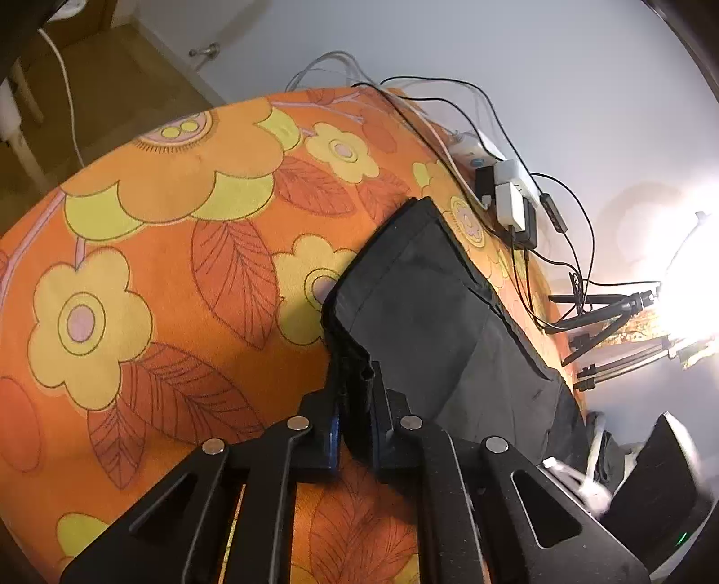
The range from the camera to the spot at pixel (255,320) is 12 cm.
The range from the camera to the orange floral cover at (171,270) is 10 cm.
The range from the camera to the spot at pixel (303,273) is 14 cm.
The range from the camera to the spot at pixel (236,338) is 11 cm.
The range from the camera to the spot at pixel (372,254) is 17 cm.
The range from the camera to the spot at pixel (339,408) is 9 cm.
